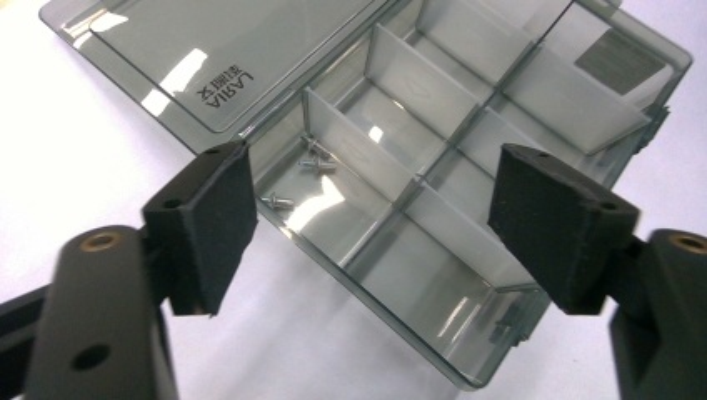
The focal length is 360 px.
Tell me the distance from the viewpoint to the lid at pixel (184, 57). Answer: Roughly 0.198 meters
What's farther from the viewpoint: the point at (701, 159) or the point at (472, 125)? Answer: The point at (701, 159)
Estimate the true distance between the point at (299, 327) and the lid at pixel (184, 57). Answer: Roughly 0.156 meters
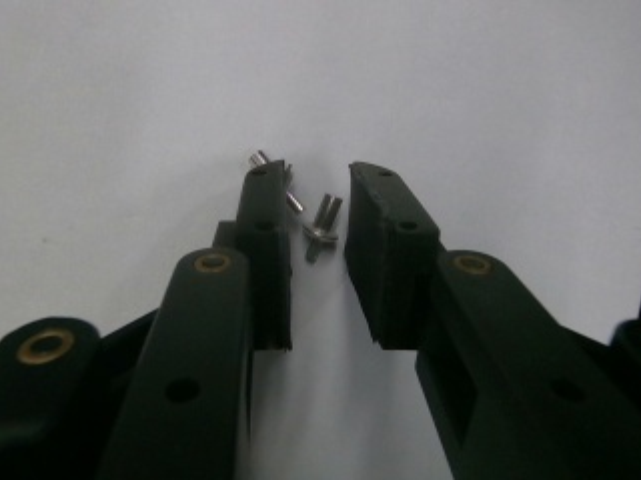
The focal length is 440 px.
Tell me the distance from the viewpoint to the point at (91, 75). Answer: Roughly 0.104 meters
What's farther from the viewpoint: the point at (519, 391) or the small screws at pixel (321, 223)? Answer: The small screws at pixel (321, 223)
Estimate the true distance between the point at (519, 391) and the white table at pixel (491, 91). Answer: Roughly 0.101 meters
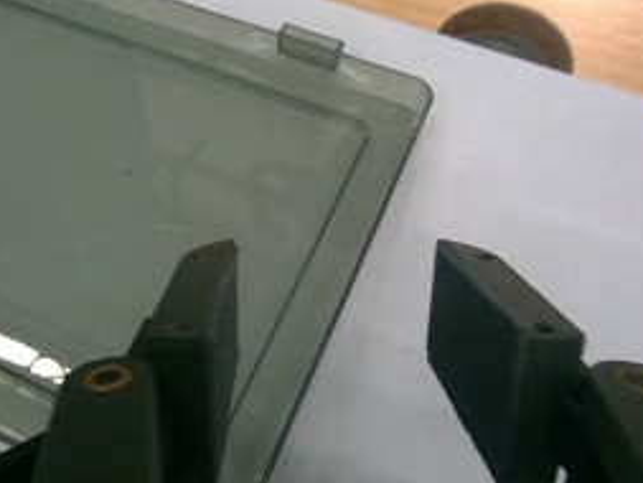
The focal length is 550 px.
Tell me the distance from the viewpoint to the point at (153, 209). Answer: Roughly 0.165 meters
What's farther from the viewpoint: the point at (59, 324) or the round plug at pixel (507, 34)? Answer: The round plug at pixel (507, 34)
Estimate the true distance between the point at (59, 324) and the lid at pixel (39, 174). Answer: Roughly 0.050 meters
